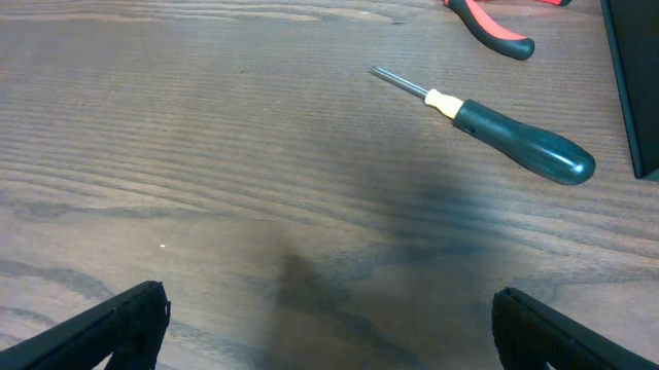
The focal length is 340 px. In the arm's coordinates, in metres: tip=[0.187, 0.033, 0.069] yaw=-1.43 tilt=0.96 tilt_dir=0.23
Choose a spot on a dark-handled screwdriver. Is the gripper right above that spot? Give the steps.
Dark-handled screwdriver: pixel (539, 148)
Spot straight below the gripper: (351, 331)
Offset right in the image: about 0.106 m
Offset up in the image: about 0.089 m
Image right, in the arm's axes = (cos(yaw), sin(yaw)) = (cos(-1.43), sin(-1.43)) = (0.140, -0.990)
Image up, in the arm's axes = (-sin(yaw), cos(yaw)) = (0.990, 0.140)
Move = offset right * image right + offset up * image up = 0.106 * (0.140, -0.990) + 0.089 * (0.990, 0.140) = (0.103, -0.092) m
New position = tip + move = (0.187, 0.033) + (0.103, -0.092) = (0.290, -0.059) m
Length of the move = sqrt(0.103^2 + (-0.092)^2) = 0.138 m
Lined up (within 0.02 m)? 0.138 >= 0.02, so no
